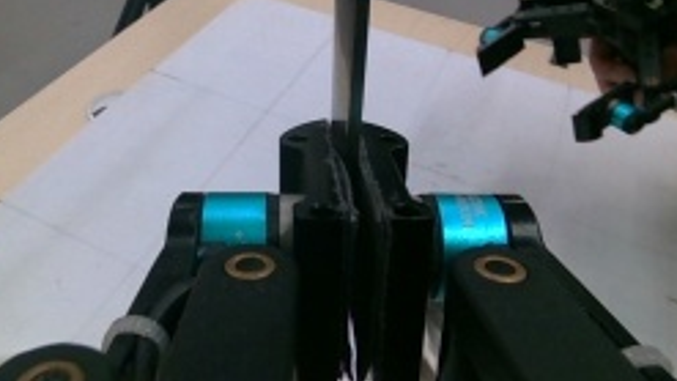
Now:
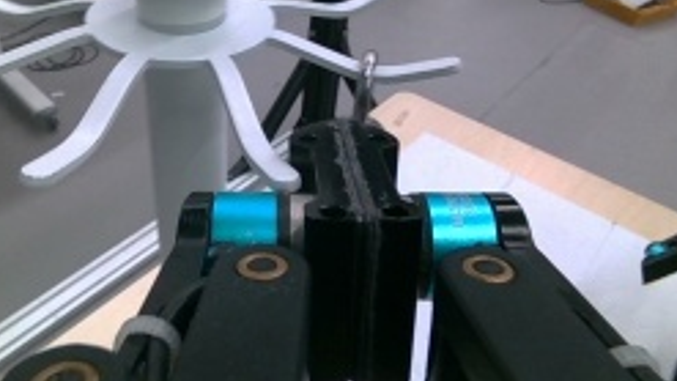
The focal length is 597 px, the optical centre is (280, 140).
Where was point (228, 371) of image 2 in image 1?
on the gripper
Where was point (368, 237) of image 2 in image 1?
on the gripper
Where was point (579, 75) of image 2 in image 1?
out of view
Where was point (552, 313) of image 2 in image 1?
on the gripper
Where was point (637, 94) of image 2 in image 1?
out of view
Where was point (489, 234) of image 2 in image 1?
on the gripper
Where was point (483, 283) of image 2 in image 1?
on the gripper
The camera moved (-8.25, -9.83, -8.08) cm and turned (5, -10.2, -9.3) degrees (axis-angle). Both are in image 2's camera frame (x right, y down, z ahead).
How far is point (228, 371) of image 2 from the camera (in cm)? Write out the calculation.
Same point in image 1: it moves with the camera, so can't triangulate
Depth by eye ≈ 5.6 cm
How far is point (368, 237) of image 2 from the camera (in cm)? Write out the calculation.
Same point in image 1: it moves with the camera, so can't triangulate
Depth by eye ≈ 8.3 cm
